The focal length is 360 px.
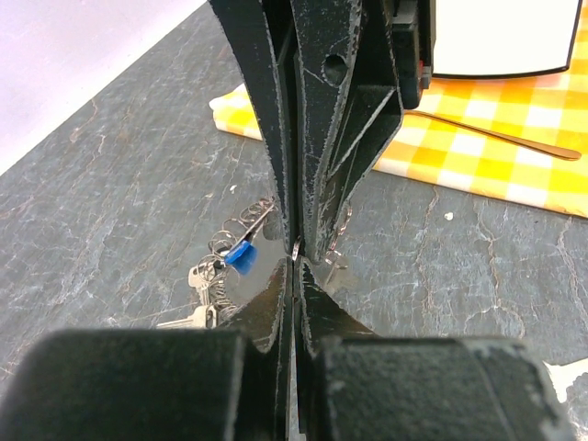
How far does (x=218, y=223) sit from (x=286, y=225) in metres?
0.202

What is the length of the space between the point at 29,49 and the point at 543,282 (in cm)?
66.1

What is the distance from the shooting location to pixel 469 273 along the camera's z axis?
25.5 cm

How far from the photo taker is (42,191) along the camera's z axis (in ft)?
1.432

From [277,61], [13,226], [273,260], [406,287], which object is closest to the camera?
[277,61]

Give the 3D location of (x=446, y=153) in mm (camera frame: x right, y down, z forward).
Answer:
(129, -59, 314)

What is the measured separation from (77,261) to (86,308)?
0.061m

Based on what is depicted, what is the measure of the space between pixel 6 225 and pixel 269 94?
0.440m

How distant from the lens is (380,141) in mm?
163

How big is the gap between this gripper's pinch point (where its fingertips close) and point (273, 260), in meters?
0.152

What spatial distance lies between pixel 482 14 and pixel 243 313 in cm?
46.8

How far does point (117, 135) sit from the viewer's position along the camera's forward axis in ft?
1.544

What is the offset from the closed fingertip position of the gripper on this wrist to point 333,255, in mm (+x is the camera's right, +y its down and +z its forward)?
(29, 9, 140)

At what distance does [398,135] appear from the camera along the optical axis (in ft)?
1.117

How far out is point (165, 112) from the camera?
0.475 meters

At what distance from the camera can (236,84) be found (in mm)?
475

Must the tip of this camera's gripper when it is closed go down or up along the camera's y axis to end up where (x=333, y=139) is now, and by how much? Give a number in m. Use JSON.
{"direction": "up", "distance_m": 0.048}

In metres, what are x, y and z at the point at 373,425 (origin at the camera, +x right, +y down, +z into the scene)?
(0.006, 0.016, 0.029)

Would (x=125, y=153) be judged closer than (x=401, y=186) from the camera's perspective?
No

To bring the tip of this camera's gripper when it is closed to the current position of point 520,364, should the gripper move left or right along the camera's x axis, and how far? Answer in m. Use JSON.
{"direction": "right", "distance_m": 0.022}

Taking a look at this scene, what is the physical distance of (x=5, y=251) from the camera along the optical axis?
38.8cm

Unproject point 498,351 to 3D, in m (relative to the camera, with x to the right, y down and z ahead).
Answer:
(0.018, 0.012, 0.033)

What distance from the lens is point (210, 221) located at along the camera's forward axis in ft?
1.120

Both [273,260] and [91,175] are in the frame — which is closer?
[273,260]

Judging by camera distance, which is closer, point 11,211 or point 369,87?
point 369,87

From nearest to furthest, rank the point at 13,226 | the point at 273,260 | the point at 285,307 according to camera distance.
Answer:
1. the point at 285,307
2. the point at 273,260
3. the point at 13,226

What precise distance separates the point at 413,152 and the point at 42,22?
1.780 ft
